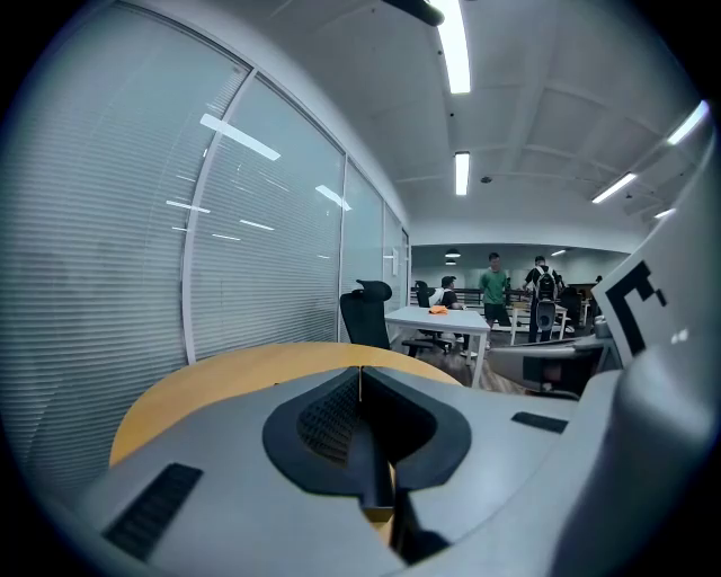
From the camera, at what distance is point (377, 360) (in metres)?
0.671

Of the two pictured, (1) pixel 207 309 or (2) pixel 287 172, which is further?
(2) pixel 287 172

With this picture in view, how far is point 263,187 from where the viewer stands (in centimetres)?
73.3

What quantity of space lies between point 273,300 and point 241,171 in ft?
2.157

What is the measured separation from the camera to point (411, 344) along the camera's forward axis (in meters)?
1.189

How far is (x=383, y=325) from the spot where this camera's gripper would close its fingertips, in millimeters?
1156

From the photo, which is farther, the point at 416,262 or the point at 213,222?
the point at 416,262

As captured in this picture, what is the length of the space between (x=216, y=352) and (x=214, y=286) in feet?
0.903

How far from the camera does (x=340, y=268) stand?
138.7cm

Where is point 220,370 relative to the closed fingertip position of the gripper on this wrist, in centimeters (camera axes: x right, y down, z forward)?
(-48.4, 23.2, 34.8)

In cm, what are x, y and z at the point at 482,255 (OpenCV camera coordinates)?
(326.0, -84.7, 389.8)

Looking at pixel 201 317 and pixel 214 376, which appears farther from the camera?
pixel 201 317

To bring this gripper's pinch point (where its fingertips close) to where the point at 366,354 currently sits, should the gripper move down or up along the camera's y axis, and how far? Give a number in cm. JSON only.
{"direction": "down", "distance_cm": 24.6}

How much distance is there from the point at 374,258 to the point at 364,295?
115.5 cm

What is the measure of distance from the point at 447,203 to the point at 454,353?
3325mm

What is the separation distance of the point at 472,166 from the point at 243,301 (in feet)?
14.206

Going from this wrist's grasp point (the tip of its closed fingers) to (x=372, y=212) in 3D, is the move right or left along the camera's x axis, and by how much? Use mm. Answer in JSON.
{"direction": "right", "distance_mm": 154}

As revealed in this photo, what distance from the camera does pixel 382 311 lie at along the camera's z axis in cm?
126.2

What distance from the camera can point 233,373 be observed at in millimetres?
458

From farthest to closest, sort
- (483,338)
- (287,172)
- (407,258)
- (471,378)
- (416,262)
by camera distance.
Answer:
(416,262), (407,258), (471,378), (483,338), (287,172)

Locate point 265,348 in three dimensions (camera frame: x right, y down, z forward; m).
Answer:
(-0.432, 0.284, 0.708)

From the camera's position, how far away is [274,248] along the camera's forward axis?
835mm

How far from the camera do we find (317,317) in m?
1.164

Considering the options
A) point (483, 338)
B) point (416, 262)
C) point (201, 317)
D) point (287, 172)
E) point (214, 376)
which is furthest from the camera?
point (416, 262)

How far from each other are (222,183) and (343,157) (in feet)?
3.921

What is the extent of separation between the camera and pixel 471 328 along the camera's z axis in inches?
46.85

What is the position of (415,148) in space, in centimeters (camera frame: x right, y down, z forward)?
(97.6, -242.5, 241.2)
